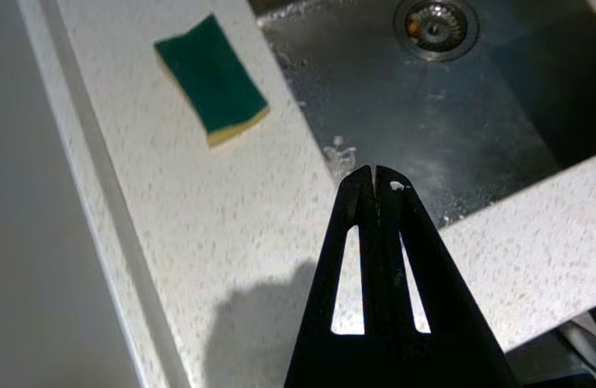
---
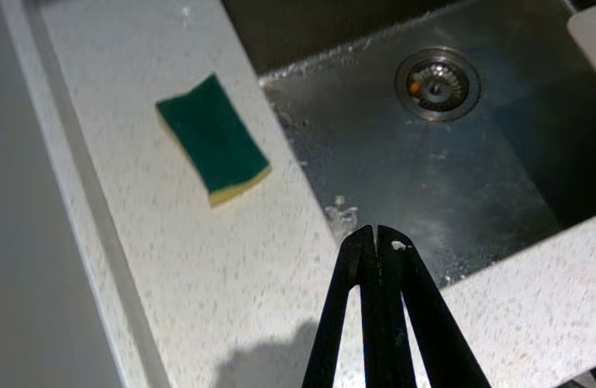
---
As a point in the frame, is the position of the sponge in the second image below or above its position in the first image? below
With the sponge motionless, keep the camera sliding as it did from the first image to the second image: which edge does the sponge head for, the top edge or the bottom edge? the bottom edge
